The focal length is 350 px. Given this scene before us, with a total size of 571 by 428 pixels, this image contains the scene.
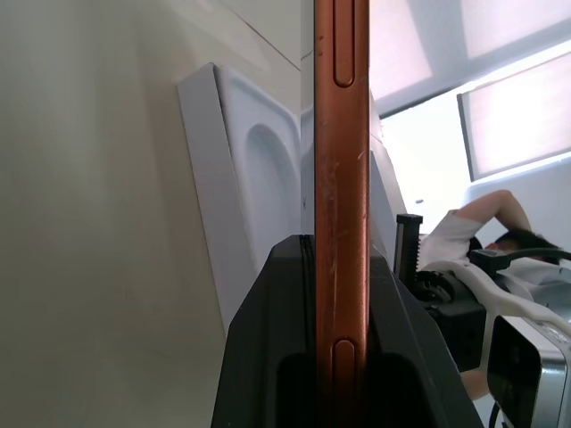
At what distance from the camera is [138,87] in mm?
160

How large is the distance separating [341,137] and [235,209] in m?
0.120

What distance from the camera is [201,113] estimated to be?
0.179 metres

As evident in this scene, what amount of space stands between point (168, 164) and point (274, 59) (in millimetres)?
214

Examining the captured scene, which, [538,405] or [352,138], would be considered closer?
[352,138]

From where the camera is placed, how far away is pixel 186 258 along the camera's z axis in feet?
0.515

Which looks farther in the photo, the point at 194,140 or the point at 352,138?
the point at 194,140

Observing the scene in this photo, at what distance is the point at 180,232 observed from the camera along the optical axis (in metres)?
0.158

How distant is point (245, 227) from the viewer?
176 millimetres

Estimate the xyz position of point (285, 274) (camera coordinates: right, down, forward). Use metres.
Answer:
(0.000, 0.012, 0.073)

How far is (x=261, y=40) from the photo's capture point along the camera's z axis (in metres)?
0.317

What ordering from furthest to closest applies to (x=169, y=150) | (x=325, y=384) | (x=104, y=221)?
(x=169, y=150) → (x=104, y=221) → (x=325, y=384)

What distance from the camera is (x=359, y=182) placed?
0.061 meters

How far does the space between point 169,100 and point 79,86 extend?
0.048 m

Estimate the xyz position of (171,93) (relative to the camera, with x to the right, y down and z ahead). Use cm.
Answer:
(-5.8, -6.3, 17.8)

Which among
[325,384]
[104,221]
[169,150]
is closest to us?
[325,384]

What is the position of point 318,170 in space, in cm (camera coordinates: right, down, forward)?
(0.6, -0.8, 6.2)

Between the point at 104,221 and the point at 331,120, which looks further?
the point at 104,221

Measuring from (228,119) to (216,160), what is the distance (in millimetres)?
21

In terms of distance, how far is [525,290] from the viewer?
8.08 inches

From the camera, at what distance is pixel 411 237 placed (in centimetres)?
21.4

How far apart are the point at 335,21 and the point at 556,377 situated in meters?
0.161
